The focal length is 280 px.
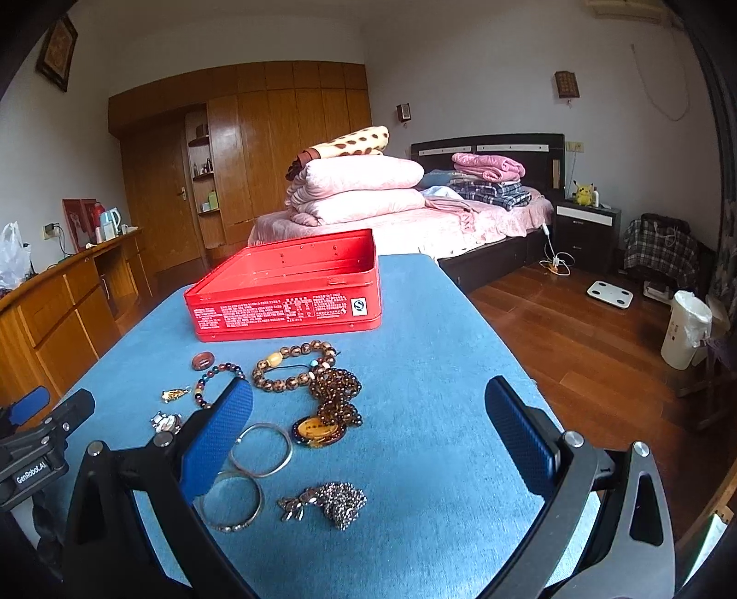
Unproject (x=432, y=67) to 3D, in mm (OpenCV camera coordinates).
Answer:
(715, -2661, 2331)

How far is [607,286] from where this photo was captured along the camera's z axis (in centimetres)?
131.1

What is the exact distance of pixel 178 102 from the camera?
7.006 ft

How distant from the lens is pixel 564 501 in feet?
0.127

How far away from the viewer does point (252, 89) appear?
2.556 meters

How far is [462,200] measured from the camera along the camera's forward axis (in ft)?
5.070

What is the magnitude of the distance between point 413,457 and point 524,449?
110 mm

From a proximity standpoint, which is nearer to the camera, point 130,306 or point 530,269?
point 130,306

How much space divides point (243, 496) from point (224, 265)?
14.45 inches

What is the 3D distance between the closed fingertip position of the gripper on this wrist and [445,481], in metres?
0.085

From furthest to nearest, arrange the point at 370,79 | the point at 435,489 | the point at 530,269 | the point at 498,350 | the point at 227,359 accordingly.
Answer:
the point at 370,79 → the point at 530,269 → the point at 227,359 → the point at 498,350 → the point at 435,489

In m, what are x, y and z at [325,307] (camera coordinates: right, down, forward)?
(-0.047, 0.006, 0.302)

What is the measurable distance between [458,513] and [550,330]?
49.51 inches

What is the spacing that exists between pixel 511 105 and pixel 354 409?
9.295ft

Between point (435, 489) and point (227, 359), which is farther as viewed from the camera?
point (227, 359)

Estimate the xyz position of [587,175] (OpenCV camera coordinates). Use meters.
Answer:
(1.744, -1.012, 1.586)

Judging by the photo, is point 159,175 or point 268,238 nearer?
point 268,238

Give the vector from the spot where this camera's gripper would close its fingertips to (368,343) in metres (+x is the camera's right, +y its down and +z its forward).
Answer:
(-0.002, 0.007, 0.160)

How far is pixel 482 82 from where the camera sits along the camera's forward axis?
197.8 centimetres

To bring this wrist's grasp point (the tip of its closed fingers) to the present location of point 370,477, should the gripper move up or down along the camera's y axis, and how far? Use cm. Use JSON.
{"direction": "down", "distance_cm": 7.2}

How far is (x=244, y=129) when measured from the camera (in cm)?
273.0

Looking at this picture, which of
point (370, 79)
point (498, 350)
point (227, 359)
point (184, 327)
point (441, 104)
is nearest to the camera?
point (498, 350)

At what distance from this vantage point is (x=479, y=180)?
1621 millimetres

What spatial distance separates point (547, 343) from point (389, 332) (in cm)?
104.6

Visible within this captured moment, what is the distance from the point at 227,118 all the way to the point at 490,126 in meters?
2.951

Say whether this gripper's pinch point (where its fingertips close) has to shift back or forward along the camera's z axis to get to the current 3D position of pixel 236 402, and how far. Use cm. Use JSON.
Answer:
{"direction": "back", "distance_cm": 3.8}

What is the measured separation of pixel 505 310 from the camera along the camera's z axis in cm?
132.5
